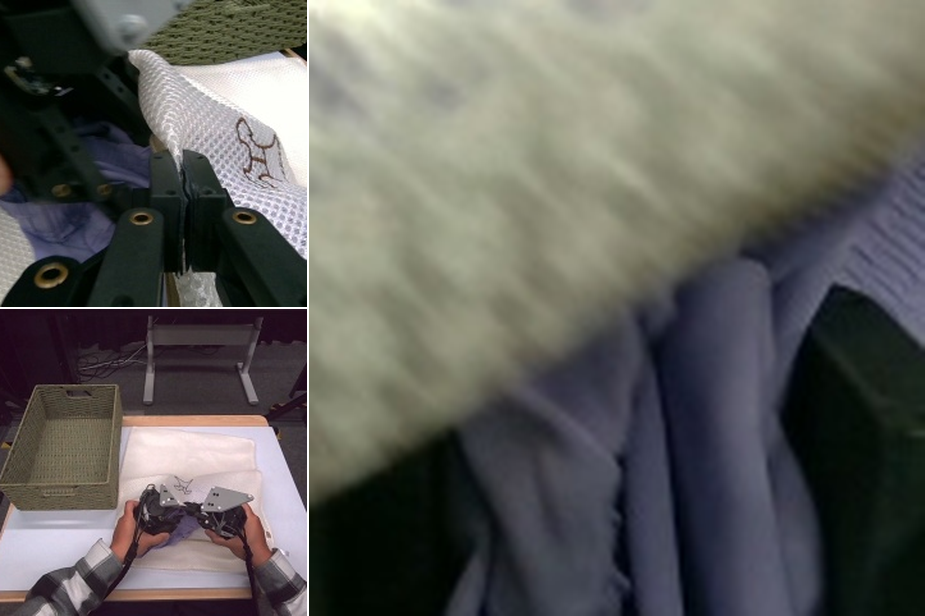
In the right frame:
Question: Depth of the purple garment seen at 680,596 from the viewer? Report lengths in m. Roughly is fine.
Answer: Roughly 0.09 m.

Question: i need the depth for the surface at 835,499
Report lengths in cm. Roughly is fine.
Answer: Roughly 9 cm.

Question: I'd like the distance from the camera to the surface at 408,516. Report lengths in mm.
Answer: Somewhere near 77 mm.

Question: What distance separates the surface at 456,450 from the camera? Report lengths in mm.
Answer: It's about 84 mm away.

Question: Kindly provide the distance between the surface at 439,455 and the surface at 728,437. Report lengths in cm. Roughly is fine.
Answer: 3 cm or so.

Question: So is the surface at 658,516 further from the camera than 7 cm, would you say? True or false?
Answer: true

